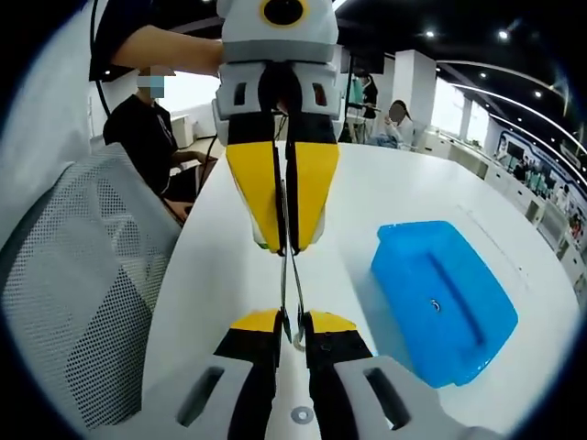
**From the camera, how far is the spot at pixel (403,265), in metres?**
0.141 m

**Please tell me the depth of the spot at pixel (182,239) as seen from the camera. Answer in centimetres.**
22.4 cm

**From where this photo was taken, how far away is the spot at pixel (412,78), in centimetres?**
250.9 cm

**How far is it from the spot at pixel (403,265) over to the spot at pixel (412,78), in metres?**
4.405 m

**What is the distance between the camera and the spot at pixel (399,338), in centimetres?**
13.4 cm

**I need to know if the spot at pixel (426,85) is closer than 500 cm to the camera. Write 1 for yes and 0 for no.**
1

